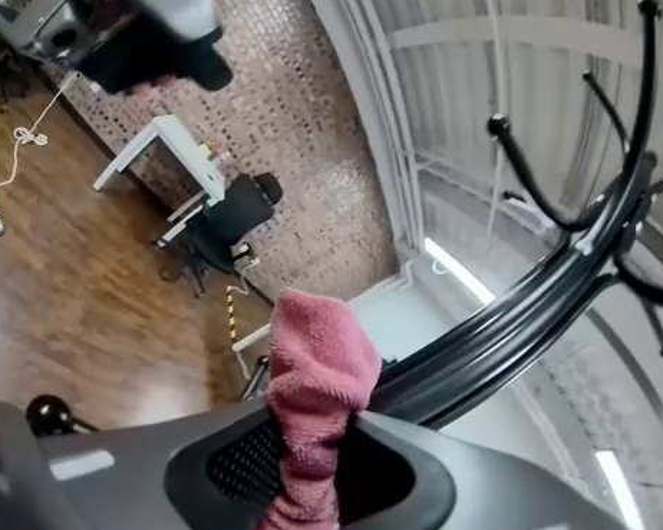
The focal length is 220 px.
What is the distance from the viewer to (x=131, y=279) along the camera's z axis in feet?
3.75

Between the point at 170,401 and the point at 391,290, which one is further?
the point at 391,290

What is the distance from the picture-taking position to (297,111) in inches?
78.96

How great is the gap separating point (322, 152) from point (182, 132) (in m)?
1.44

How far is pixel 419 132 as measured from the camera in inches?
93.72

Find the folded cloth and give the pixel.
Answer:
(316, 375)

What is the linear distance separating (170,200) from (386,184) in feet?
8.64

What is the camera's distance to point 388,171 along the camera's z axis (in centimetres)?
274.9

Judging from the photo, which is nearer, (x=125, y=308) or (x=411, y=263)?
(x=125, y=308)

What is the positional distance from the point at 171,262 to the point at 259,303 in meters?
1.54

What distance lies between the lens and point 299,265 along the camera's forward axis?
3185mm

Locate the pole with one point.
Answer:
(530, 316)

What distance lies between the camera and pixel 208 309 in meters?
1.84

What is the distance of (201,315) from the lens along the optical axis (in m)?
1.69

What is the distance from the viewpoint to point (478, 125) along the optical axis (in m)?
1.62

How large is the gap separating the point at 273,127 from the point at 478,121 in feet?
6.29

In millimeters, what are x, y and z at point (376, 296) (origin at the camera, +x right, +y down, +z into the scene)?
(818, 559, 3847)

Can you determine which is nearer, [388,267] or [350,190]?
[350,190]

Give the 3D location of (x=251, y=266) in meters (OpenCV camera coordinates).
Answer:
(-1.091, 0.006, 2.864)
